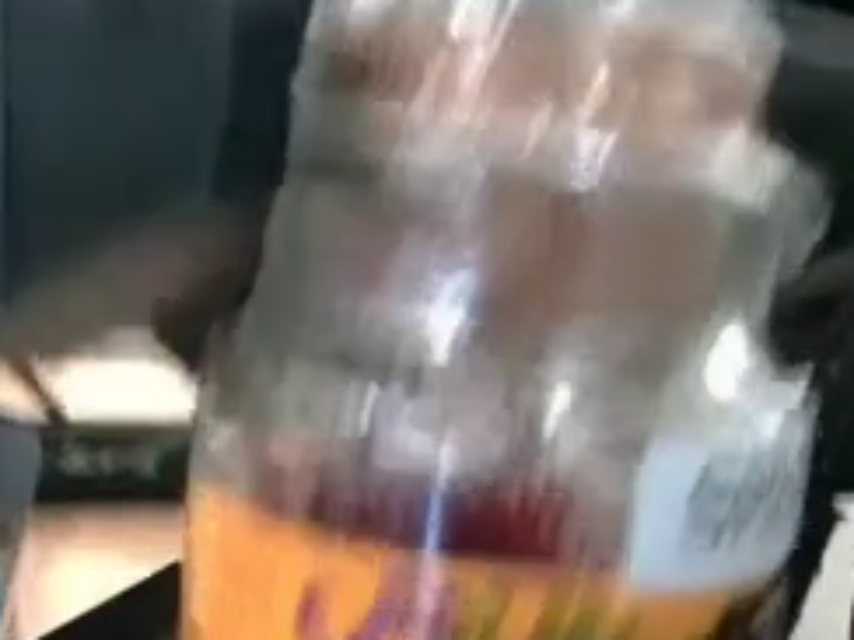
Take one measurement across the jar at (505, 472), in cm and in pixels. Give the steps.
True size ~ 3.9 cm
Opposite edges: (197, 427), (803, 516)
Size in pixels = sqrt((803 - 197)**2 + (516 - 427)**2) = 613 px
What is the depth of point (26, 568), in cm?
56.5
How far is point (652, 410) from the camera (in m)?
0.06
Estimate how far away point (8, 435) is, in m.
0.61
